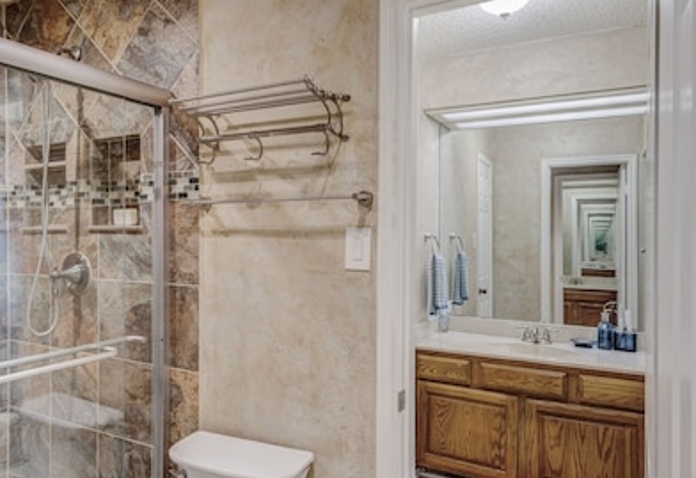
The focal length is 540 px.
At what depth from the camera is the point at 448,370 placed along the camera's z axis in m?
2.97

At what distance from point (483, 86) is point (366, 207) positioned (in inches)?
74.8

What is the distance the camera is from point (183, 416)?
1884mm

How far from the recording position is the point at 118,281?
1765 mm

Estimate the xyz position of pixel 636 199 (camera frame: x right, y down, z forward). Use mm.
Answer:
(1541, -217, 3087)

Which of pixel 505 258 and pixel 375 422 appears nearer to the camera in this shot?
pixel 375 422

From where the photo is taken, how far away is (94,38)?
2.05m

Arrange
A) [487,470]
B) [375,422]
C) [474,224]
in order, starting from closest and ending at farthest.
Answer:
1. [375,422]
2. [487,470]
3. [474,224]

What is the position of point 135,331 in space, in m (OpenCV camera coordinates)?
(-0.75, 0.32, 1.82)

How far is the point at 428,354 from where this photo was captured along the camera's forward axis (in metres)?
3.01

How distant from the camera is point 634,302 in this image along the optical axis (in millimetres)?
3050

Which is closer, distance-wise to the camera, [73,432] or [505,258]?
[73,432]

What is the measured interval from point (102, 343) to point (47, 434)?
31 centimetres

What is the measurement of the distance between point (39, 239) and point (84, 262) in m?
0.17

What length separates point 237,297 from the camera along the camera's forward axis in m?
1.79

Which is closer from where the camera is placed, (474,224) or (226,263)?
(226,263)

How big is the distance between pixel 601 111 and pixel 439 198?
1.00m

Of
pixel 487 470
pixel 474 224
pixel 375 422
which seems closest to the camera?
pixel 375 422

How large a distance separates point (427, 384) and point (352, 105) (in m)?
1.90

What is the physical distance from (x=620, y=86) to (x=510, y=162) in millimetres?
716

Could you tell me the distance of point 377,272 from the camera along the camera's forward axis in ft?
5.19

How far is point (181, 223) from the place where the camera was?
73.9 inches

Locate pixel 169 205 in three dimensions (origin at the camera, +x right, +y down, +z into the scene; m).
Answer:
(-0.65, -0.12, 1.89)
